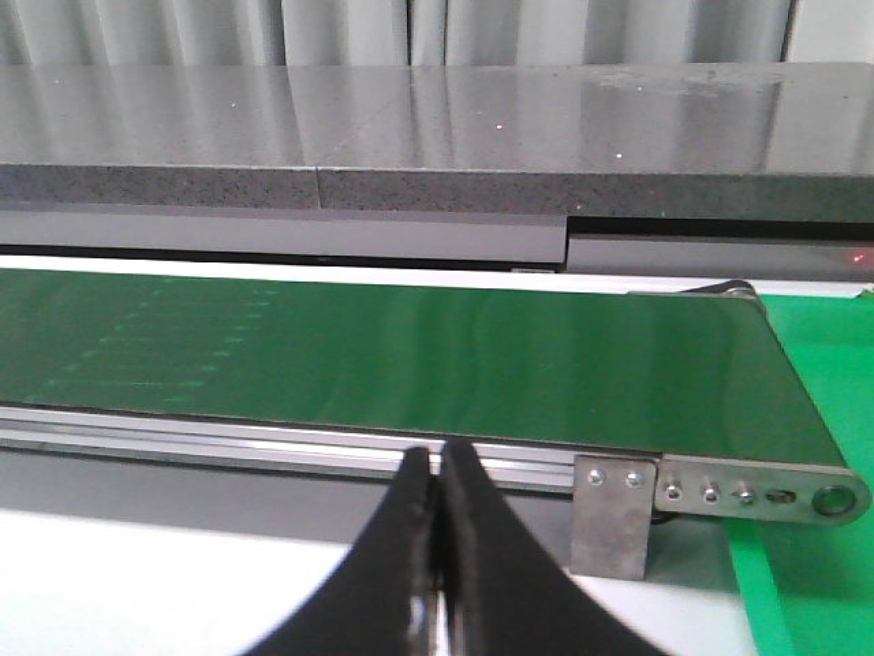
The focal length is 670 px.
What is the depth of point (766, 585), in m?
0.275
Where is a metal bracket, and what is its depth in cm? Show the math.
Location: (615, 488)
Opposite edges: (574, 515), (649, 519)
Size in pixels = sqrt((649 - 574)**2 + (519 - 515)**2) = 75 px
Actual size ~ 3.2 cm
Depth = focal length * actual size / size in pixels = 670 * 3.2 / 75 = 28.6 cm
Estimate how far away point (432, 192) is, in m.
0.591
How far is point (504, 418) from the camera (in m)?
0.312
